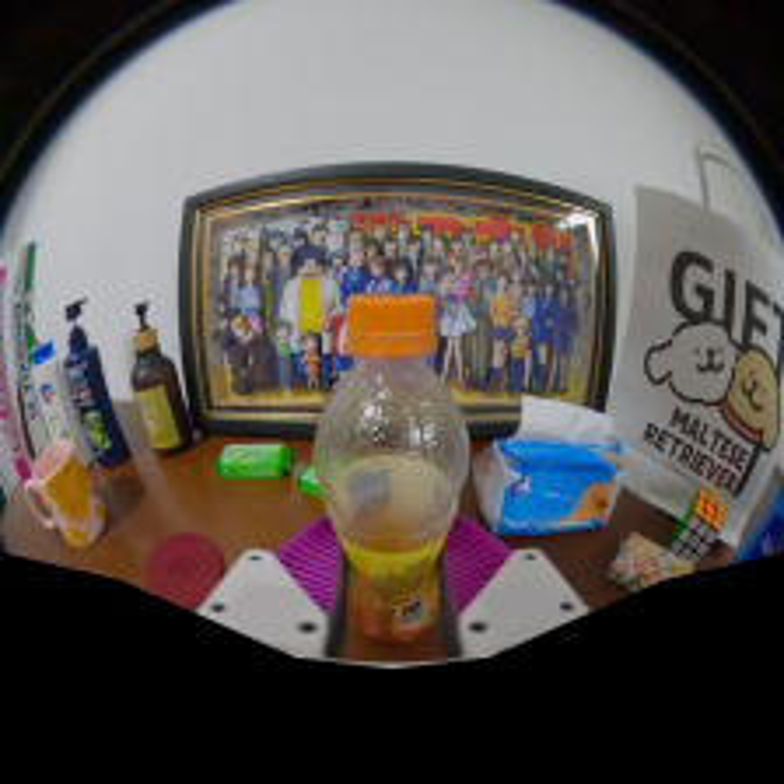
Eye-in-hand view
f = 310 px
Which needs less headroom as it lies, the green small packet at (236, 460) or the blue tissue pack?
The green small packet.
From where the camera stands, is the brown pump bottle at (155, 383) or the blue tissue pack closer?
The blue tissue pack.
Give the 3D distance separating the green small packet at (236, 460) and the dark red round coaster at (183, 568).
5.9 inches.
